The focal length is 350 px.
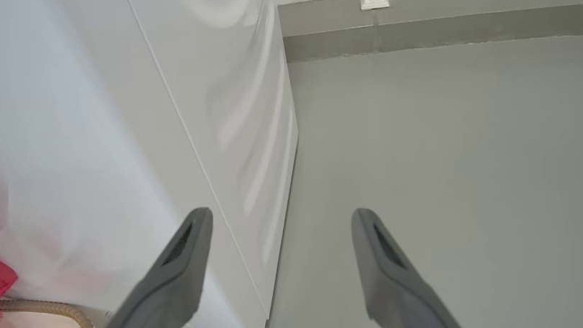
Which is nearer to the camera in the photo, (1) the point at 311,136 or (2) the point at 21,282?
(2) the point at 21,282

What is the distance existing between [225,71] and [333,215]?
0.329 metres

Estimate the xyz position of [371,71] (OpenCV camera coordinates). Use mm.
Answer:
(202, -232, 883)

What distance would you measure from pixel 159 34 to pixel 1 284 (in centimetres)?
29.3

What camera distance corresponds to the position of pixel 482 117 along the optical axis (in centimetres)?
69.3

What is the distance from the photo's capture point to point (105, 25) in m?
0.168

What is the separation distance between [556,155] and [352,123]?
13.76 inches

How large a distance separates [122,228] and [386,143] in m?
0.541

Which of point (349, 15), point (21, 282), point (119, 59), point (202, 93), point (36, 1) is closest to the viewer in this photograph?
point (36, 1)

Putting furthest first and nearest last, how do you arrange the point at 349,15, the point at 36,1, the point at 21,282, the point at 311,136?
the point at 349,15
the point at 311,136
the point at 21,282
the point at 36,1

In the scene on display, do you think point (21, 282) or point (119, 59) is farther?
point (21, 282)

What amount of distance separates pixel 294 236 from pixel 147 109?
0.391m

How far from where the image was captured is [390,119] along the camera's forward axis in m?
0.736

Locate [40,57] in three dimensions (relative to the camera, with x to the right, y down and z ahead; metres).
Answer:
(-0.116, -0.050, 0.154)

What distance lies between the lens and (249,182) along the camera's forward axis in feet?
1.291

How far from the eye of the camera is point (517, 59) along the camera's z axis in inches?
32.12

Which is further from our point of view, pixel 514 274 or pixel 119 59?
pixel 514 274

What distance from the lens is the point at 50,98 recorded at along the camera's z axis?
0.170 meters

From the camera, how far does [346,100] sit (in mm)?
811

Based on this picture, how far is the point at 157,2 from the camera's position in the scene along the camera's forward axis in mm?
214

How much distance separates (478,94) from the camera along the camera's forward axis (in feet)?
2.451

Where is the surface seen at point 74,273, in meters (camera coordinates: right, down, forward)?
(-0.199, 0.102, 0.311)

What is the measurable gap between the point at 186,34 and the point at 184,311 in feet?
0.729
